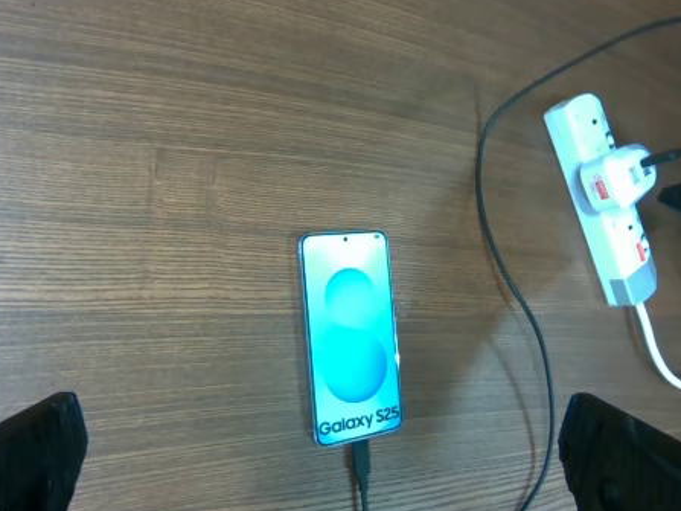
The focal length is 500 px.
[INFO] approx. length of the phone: 145 millimetres
